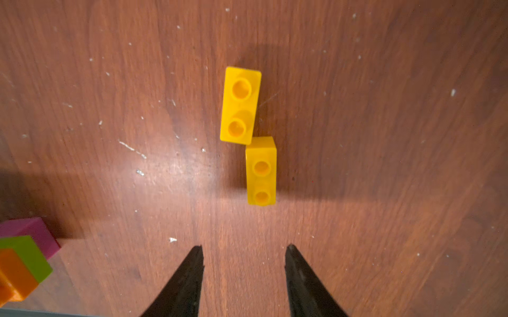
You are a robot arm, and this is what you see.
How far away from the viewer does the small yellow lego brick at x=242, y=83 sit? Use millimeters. The depth is 76 millimeters.
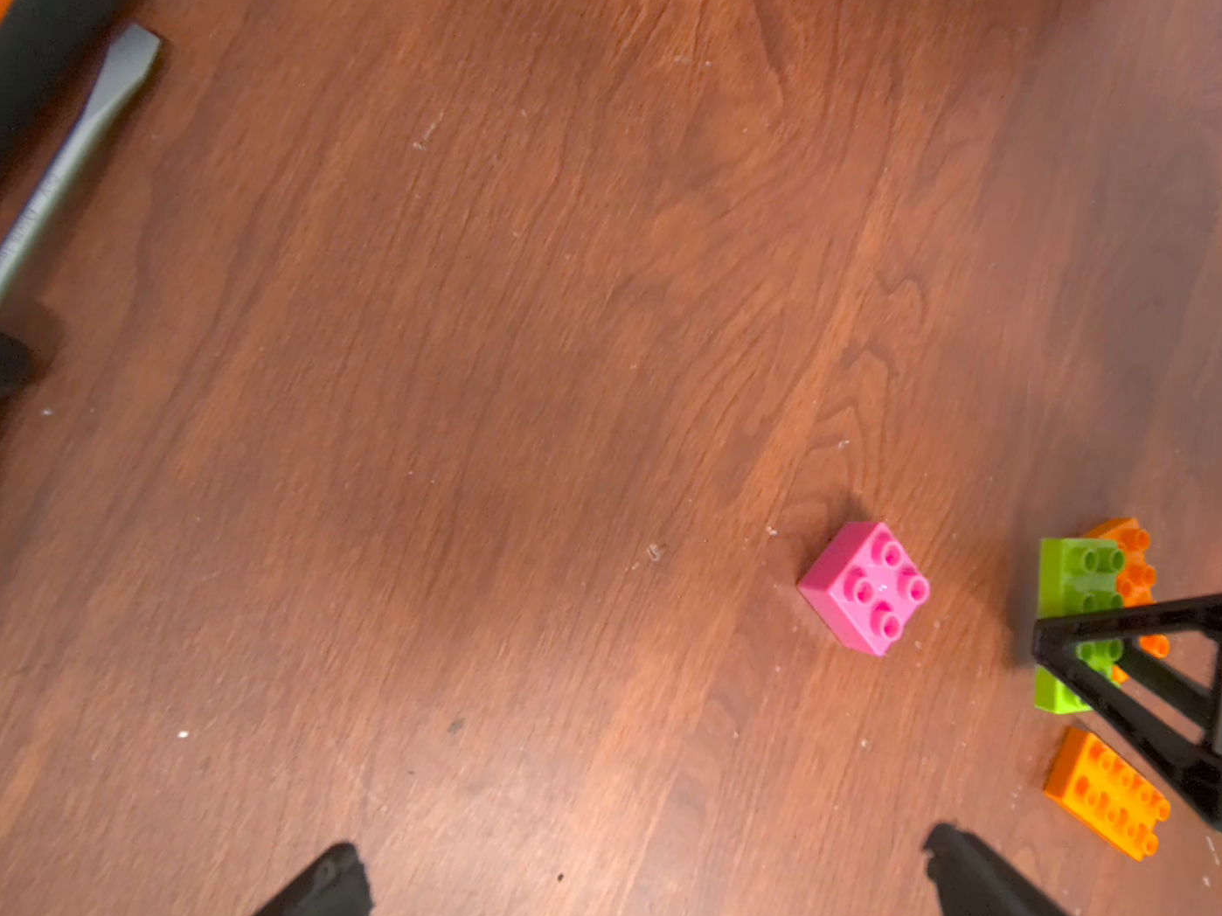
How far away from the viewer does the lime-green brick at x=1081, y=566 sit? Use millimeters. The depth is 242 millimeters.
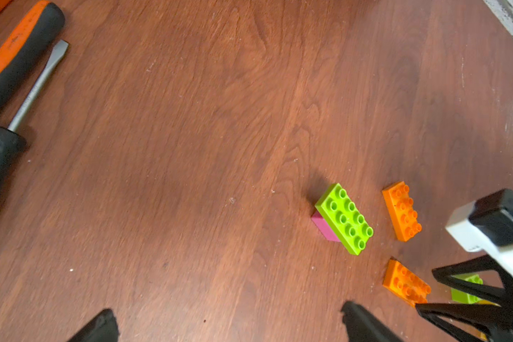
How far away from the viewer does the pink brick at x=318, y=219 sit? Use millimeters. The depth is 243 millimeters.
